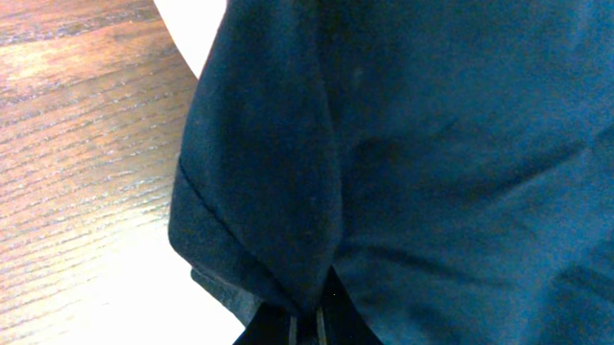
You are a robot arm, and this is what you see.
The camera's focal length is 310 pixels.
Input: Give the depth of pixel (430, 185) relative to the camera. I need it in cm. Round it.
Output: 15
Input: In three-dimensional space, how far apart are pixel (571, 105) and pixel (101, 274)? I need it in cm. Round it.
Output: 23
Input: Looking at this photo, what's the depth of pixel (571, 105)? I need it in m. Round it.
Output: 0.16
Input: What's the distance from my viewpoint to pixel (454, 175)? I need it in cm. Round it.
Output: 15
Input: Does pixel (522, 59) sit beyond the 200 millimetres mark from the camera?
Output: No.
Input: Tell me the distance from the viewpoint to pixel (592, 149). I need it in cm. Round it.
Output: 16
